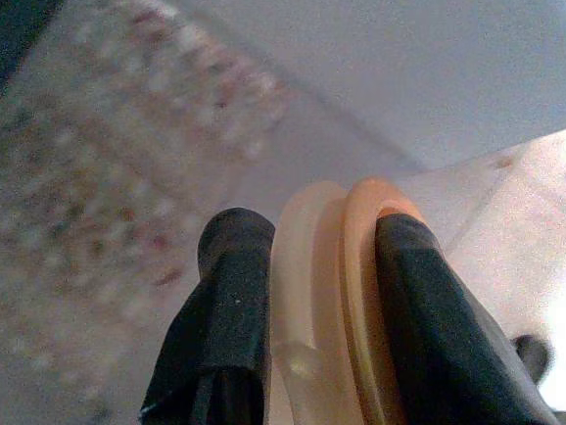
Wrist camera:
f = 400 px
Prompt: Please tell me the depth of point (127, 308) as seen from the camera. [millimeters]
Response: 687 millimeters

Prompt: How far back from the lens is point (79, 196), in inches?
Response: 27.2 inches

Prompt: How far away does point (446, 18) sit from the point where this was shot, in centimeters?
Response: 28.0 centimeters

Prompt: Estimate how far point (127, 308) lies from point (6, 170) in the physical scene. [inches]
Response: 13.2 inches

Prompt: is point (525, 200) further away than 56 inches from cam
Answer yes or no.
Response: no

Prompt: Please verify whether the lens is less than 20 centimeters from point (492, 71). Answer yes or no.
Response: no

